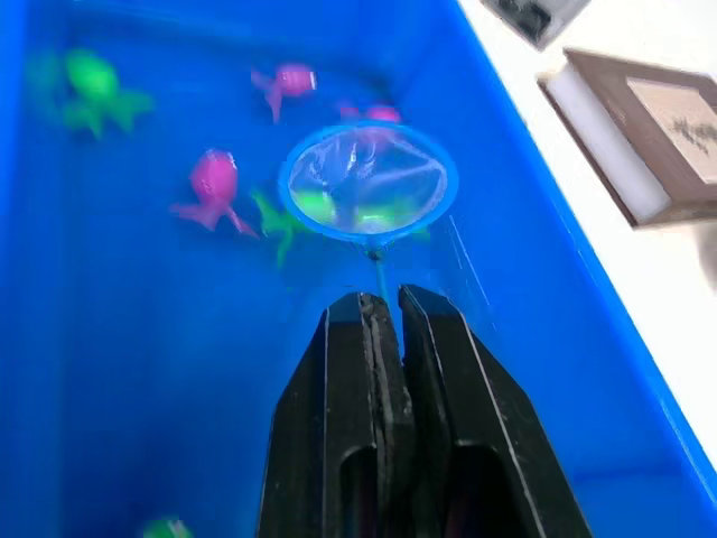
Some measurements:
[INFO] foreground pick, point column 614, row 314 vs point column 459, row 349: point column 459, row 349
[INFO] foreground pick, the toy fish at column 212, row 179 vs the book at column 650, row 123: the toy fish
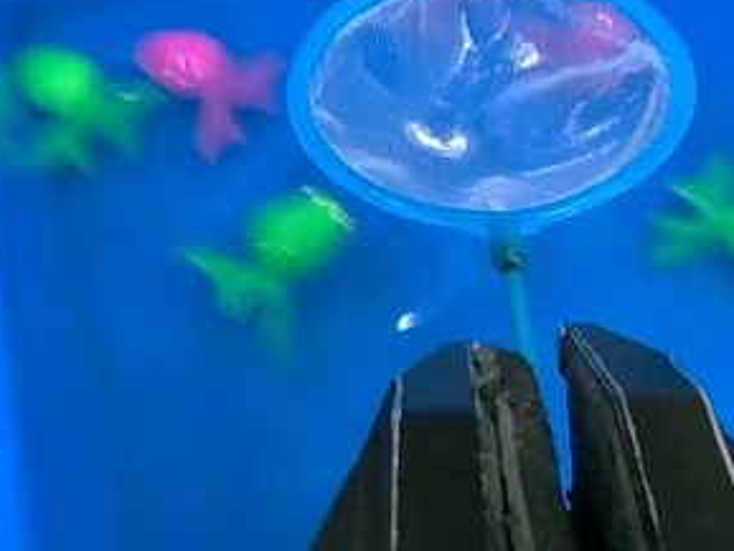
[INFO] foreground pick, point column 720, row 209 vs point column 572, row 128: point column 572, row 128
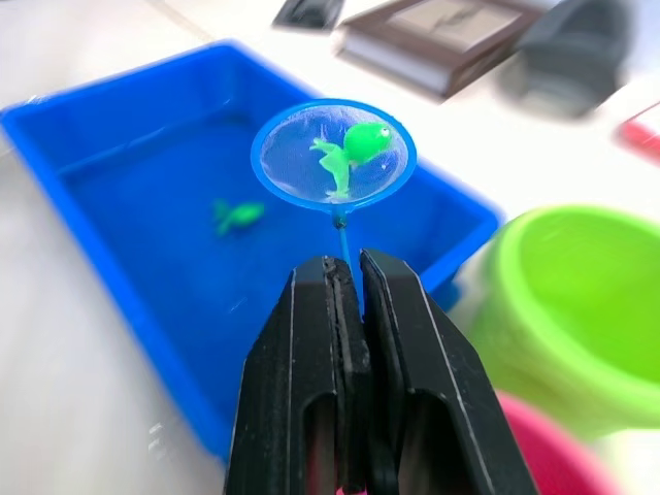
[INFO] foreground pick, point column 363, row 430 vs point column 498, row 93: point column 363, row 430
